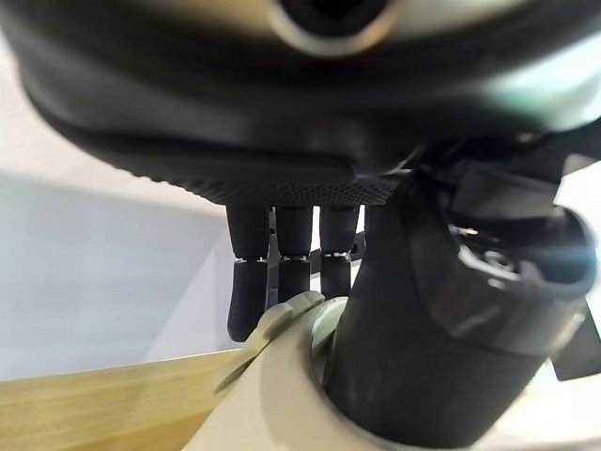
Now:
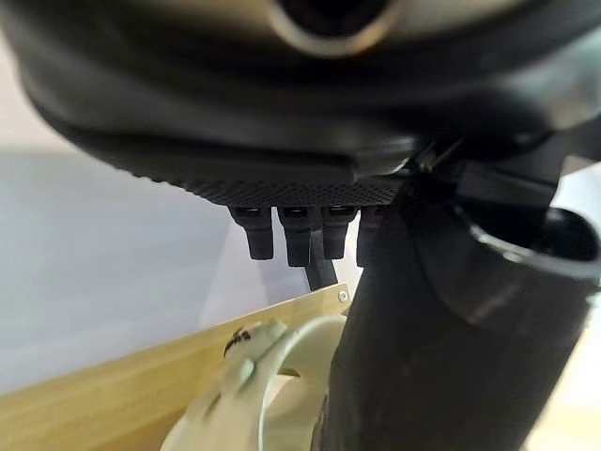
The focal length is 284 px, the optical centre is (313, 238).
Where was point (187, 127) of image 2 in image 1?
on the gripper
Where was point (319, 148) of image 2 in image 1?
on the gripper
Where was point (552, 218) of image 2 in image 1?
on the gripper
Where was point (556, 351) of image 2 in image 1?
on the gripper
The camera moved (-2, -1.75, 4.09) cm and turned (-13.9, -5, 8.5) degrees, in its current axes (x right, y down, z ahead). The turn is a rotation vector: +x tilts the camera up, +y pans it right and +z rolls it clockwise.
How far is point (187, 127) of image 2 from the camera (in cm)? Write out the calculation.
Match in image 1: it moves with the camera, so can't triangulate
Depth ≈ 5.5 cm
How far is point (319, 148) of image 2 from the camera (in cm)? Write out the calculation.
Match in image 1: it moves with the camera, so can't triangulate
Depth ≈ 6.0 cm
